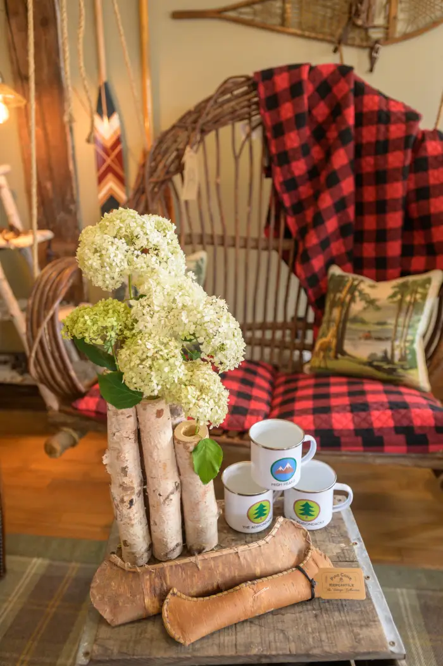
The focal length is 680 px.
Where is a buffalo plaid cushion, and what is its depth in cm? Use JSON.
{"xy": [240, 396], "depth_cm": 144.8}
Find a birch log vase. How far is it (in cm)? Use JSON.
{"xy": [127, 485], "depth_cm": 101.0}
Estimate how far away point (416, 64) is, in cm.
185.2
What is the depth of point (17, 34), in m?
1.866
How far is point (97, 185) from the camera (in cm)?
204.2
